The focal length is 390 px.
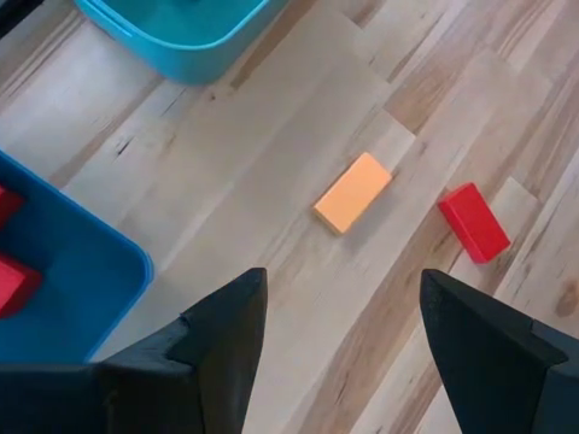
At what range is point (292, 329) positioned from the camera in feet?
0.922

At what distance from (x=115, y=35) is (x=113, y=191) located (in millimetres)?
104

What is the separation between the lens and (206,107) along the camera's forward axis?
292 millimetres

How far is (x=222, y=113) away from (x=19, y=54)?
13.9 centimetres

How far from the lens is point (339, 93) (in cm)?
31.0

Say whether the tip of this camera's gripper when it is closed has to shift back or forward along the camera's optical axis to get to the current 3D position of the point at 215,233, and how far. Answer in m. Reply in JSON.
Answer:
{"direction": "forward", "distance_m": 0.173}

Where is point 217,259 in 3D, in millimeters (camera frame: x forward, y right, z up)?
(279, -50, -30)

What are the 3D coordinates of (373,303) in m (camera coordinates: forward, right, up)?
(0.293, 0.064, -0.066)

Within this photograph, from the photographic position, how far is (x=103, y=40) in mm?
287

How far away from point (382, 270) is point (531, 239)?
0.141 meters

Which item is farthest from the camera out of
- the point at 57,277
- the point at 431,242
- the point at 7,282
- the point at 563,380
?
the point at 431,242

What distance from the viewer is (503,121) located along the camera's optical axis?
332 mm

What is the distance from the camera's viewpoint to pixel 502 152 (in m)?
0.328

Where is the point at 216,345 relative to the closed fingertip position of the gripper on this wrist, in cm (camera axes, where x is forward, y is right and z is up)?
(-4.2, -2.9, -0.1)

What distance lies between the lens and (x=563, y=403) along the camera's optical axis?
2.10 inches

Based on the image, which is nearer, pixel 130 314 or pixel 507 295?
pixel 130 314

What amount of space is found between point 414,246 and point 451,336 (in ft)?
0.745

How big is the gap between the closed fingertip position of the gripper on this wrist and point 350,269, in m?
0.189

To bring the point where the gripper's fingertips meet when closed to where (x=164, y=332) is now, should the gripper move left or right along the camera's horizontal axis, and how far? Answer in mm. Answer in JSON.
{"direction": "left", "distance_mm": 39}

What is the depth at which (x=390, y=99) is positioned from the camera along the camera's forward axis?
0.317 meters

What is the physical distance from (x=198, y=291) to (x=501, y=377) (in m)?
0.232

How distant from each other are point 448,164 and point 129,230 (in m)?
0.251

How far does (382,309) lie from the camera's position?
294 millimetres

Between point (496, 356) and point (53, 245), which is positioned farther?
point (53, 245)

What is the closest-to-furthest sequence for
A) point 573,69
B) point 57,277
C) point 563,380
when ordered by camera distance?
point 563,380 → point 57,277 → point 573,69

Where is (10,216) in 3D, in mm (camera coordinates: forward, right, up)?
(261, -179, 0)

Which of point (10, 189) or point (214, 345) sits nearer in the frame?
point (214, 345)
